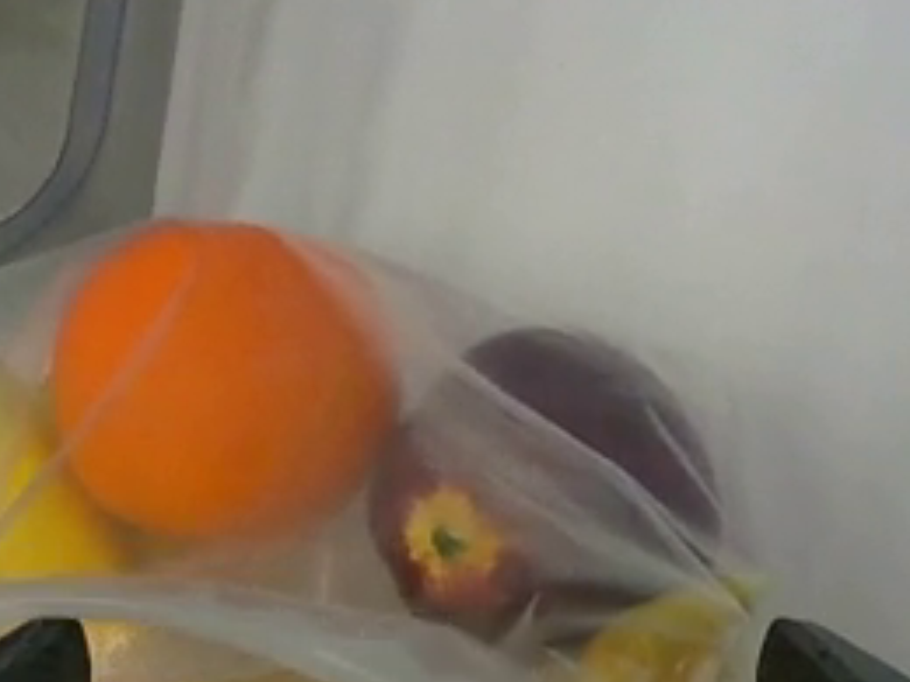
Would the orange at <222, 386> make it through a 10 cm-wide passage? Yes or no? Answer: Yes
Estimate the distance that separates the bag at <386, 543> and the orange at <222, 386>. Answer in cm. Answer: 5 cm
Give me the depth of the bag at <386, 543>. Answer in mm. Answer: 284 mm
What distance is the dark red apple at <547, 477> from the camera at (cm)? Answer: 29 cm
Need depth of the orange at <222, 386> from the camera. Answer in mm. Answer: 277 mm
